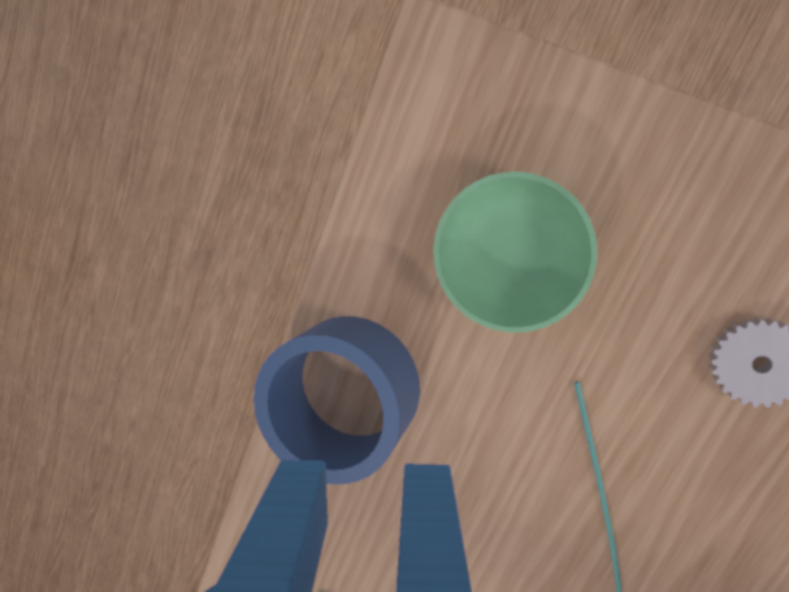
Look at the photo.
> Determine if the roll of tape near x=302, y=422 is positioned left of the end effector.
A. Yes
B. No
A
> What's the camera's distance to pixel x=438, y=117?
A. 19.2 cm
B. 57.0 cm
C. 33.1 cm
D. 11.2 cm
C
> Looking at the image, how far left or right of the fingertips is the bowl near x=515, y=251?
A. left: 6.3 cm
B. right: 6.3 cm
B
